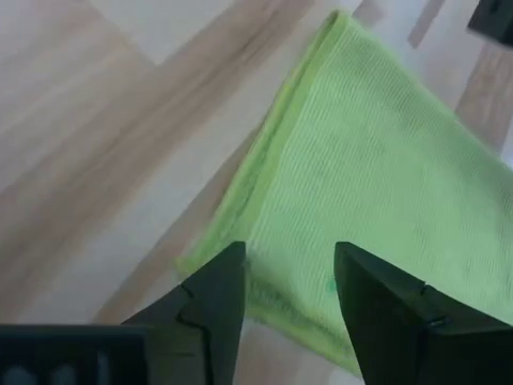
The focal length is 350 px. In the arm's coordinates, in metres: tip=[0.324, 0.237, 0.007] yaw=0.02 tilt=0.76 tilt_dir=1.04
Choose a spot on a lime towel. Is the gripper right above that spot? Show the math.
Lime towel: at (369, 172)
Spot straight below the gripper: (259, 258)
Offset right in the picture ≈ 0.059 m
Offset up in the picture ≈ 0.043 m
Picture right, in the arm's axes = (cos(yaw), sin(yaw)) = (cos(0.02), sin(0.02)) = (1.000, 0.020)
Picture up, in the arm's axes = (-sin(yaw), cos(yaw)) = (-0.020, 1.000)
Move = offset right × picture right + offset up × picture up = 0.059 × (1.000, 0.020) + 0.043 × (-0.020, 1.000) = (0.058, 0.044) m
Target = tip + move = (0.324, 0.237) + (0.058, 0.044) = (0.382, 0.281) m
Distance to move = √(0.058² + 0.044²) = 0.073 m
Lined up (within 0.02 m)? 0.073 ≥ 0.02, so no
